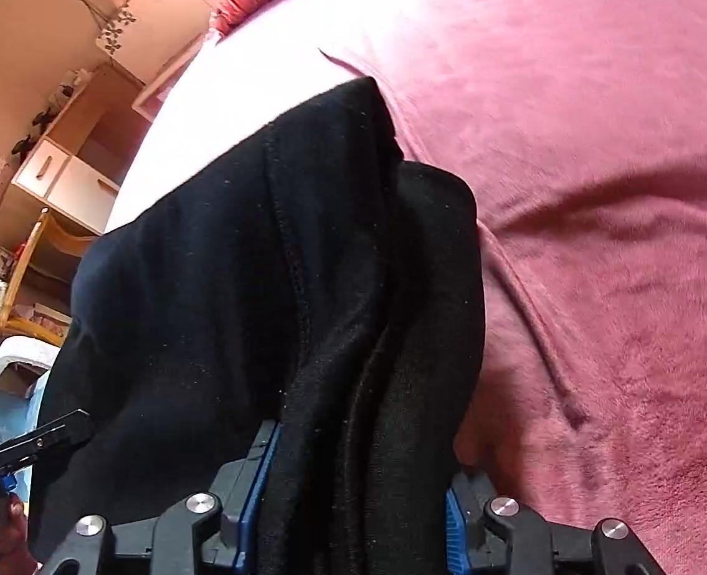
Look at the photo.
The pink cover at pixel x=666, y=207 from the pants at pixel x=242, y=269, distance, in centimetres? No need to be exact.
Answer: ~17 centimetres.
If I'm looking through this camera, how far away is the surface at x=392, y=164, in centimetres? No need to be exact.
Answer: ~12 centimetres.
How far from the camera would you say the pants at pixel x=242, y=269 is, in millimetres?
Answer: ~112 millimetres.
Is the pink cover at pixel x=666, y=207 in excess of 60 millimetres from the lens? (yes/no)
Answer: Yes.
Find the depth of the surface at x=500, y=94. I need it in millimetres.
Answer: ~198 millimetres.
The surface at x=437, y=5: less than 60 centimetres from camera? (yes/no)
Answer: Yes.
